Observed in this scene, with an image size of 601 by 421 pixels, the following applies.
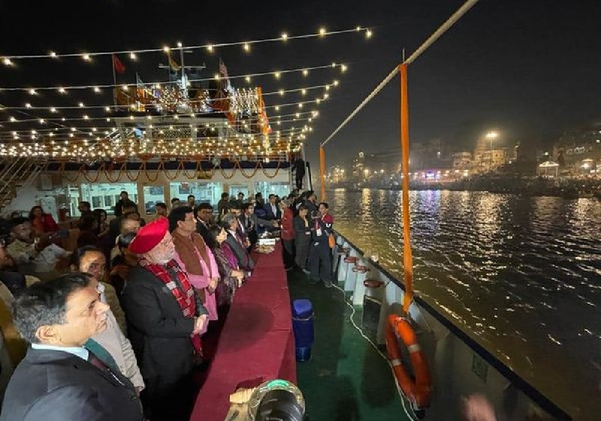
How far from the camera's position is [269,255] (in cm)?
622

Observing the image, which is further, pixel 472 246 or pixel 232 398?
pixel 472 246

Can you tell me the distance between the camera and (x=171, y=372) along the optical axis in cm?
241

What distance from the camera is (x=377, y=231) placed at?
37.3m

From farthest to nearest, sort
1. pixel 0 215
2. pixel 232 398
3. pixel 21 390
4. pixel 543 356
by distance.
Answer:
1. pixel 0 215
2. pixel 543 356
3. pixel 232 398
4. pixel 21 390

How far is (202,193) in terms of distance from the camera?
16234 mm

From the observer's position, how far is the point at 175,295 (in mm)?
2430

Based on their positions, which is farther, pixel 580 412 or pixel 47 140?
pixel 47 140

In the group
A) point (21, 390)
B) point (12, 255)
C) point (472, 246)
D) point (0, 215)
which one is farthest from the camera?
point (472, 246)

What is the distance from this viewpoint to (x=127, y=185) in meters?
15.9

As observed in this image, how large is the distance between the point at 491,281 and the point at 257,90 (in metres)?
16.8

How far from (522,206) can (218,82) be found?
58.3 meters

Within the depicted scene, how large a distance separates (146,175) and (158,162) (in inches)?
34.7

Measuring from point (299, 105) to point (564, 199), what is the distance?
2989 inches

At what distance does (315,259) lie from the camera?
6938mm

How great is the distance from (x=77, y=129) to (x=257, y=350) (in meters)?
13.9

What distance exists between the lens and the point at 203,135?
20906 millimetres

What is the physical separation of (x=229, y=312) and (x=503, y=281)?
20178 mm

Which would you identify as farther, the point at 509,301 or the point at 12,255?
the point at 509,301

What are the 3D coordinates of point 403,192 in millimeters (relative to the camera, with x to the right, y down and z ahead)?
(1343, -239, 4098)

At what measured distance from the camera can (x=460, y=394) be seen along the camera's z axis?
9.30ft

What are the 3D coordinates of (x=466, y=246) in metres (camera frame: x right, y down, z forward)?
(14.66, 3.21, 27.75)

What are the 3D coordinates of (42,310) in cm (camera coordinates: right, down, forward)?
(-106, 41, 130)
